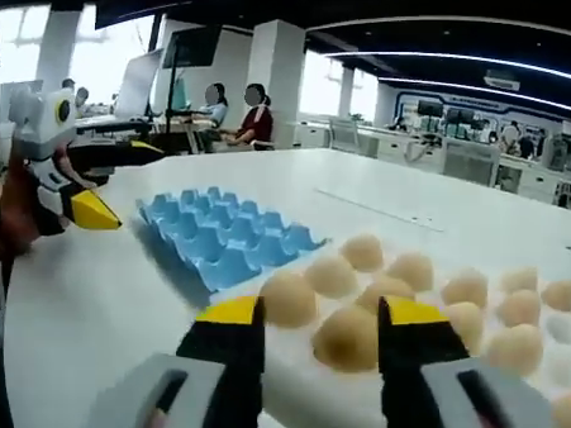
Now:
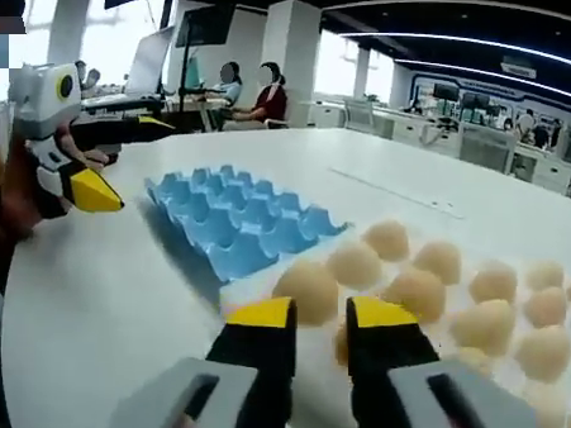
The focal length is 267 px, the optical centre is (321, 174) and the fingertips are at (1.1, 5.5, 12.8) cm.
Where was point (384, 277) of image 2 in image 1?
[357, 286]
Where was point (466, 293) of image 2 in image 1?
[438, 298]
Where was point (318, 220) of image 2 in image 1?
[299, 237]
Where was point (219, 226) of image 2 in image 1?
[207, 242]
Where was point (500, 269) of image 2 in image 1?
[473, 276]
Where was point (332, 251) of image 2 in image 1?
[310, 264]
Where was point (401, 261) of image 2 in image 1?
[375, 271]
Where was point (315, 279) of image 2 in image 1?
[293, 288]
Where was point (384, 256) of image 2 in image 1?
[358, 267]
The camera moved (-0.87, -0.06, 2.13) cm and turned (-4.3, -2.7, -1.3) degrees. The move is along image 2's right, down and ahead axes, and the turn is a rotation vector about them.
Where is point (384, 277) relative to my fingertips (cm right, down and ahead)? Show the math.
Match in image 1: (357, 286)
Lens distortion: too large to triangulate
Estimated depth ≈ 18.6 cm
Right of the camera ≈ 4.7 cm
Down from the camera ≈ 7.8 cm
From the fingertips = (right, down, depth) − fingertips = (4.7, 7.8, 18.6) − (1.1, 5.5, 12.8) = (3.6, 2.3, 5.8) cm
Between the fingers? no
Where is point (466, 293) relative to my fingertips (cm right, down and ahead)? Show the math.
Match in image 1: (438, 298)
Lens distortion: too large to triangulate
Estimated depth ≈ 16.8 cm
Right of the camera ≈ 11.1 cm
Down from the camera ≈ 9.1 cm
From the fingertips = (right, down, depth) − fingertips = (11.1, 9.1, 16.8) − (1.1, 5.5, 12.8) = (10.0, 3.6, 4.0) cm
Between the fingers? no
